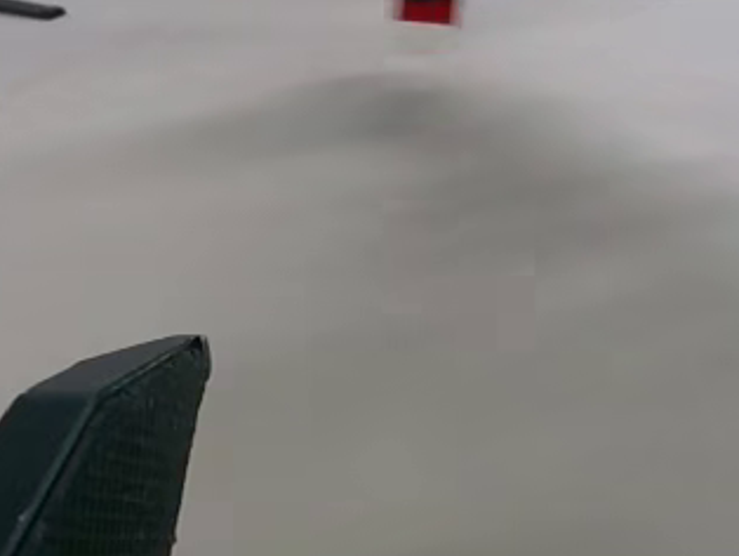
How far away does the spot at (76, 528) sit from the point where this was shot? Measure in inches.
2.7
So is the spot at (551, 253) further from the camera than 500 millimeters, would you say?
No.
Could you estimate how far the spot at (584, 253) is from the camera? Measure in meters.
0.322
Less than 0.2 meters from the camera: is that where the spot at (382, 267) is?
No.
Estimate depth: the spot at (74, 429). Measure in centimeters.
7.4
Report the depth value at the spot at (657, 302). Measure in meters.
0.292
